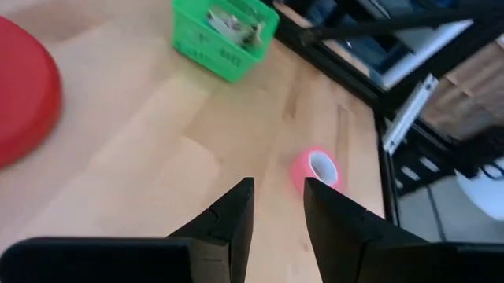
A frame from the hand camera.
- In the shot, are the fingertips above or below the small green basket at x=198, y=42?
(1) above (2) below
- 2
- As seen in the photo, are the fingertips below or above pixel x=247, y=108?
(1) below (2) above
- 1
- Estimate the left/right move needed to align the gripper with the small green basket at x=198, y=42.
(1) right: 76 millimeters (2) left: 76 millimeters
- 2
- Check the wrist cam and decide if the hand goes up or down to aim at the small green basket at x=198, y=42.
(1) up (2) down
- 1
